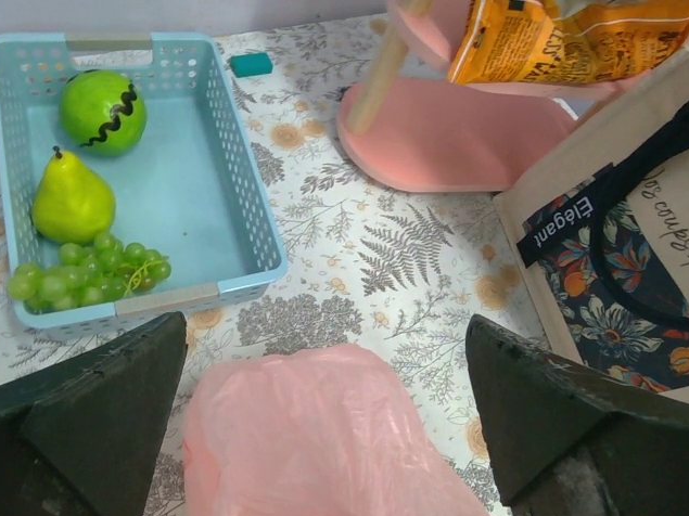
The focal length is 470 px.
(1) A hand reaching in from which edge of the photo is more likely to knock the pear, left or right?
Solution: left
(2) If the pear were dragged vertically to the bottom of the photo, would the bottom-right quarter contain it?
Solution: no
